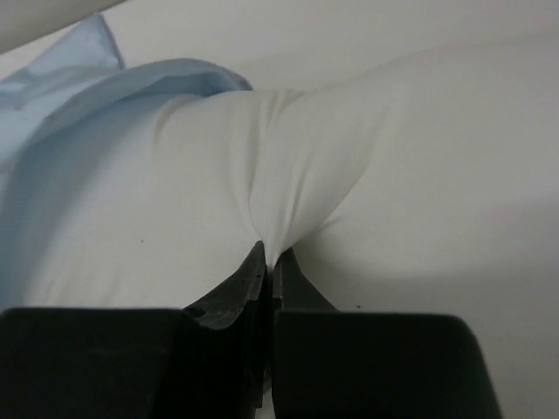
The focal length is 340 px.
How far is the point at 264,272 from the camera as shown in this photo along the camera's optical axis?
107 mm

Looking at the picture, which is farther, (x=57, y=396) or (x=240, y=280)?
(x=240, y=280)

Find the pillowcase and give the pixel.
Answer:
(79, 78)

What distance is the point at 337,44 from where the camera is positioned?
0.42m

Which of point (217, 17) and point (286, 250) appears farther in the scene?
point (217, 17)

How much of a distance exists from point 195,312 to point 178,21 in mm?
523

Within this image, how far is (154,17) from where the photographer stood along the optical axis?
502 millimetres

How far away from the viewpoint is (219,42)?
462 millimetres

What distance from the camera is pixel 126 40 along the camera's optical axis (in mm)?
508

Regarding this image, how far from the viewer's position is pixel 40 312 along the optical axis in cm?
3.3

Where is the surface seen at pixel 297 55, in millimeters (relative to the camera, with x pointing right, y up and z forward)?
(13, 190, 427)

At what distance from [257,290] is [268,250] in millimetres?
39

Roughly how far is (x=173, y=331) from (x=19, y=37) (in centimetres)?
75.9

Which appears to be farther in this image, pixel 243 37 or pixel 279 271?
pixel 243 37

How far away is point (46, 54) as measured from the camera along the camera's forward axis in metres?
0.51

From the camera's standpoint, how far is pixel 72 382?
0.097 feet

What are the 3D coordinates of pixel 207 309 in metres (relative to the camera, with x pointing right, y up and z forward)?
(-0.018, -0.023, 0.077)

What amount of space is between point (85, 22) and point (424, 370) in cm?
66.0
